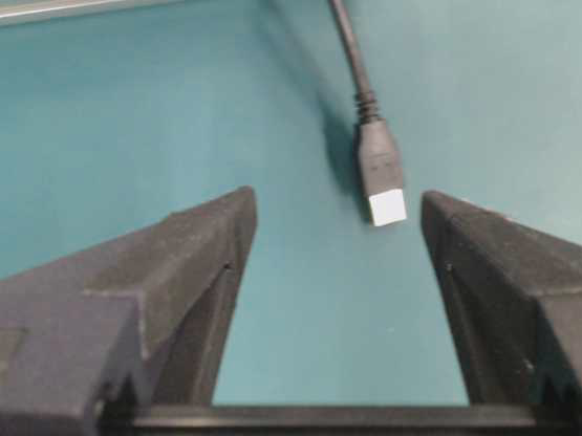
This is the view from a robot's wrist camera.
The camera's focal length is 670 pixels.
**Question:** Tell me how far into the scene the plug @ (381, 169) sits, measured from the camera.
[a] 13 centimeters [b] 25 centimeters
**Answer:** [b]

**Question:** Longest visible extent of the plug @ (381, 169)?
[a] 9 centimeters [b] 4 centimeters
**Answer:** [b]

